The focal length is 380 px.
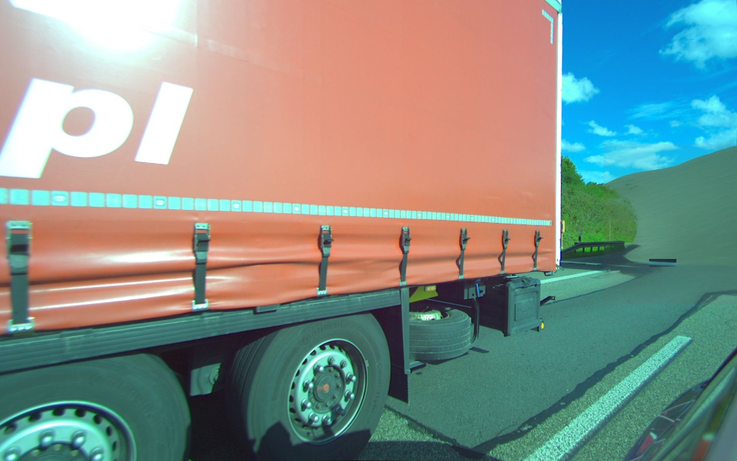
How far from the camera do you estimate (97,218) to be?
1751 millimetres

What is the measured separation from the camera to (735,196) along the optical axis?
48.6 ft

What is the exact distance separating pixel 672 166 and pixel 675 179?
516 millimetres

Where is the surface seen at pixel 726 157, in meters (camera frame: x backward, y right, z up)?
(-13.33, 12.71, 2.30)

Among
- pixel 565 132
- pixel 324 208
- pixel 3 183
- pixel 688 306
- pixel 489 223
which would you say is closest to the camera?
pixel 3 183

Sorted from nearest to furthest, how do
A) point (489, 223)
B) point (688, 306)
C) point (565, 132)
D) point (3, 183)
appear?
point (3, 183) < point (489, 223) < point (565, 132) < point (688, 306)

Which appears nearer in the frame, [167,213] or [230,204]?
[167,213]

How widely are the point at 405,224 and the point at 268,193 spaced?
4.11 feet

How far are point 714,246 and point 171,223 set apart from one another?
1563 centimetres

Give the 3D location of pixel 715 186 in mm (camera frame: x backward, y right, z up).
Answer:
(-12102, 11176, 1222)

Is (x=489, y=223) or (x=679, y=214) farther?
(x=679, y=214)

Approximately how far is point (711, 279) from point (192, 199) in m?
14.7

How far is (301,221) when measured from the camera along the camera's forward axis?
2.41 m

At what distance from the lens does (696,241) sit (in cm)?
1219

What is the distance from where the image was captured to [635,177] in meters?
13.7

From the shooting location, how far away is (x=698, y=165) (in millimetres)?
12505

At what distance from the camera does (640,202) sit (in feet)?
47.2

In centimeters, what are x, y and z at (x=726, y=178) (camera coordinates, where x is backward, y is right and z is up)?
(-1331, 1268, 160)

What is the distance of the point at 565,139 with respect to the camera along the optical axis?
4.25m

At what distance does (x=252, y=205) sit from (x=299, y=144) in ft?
1.32

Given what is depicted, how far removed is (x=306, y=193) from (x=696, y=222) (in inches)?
580

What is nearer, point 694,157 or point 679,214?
point 679,214

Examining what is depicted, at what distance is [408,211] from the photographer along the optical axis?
2.89 meters
